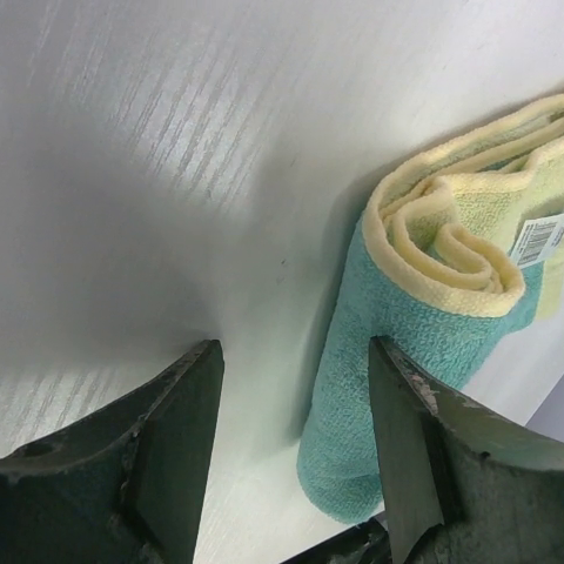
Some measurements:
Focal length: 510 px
In the left-right direction, the towel at pixel (436,290) is displaced from the claw by 38 mm right.
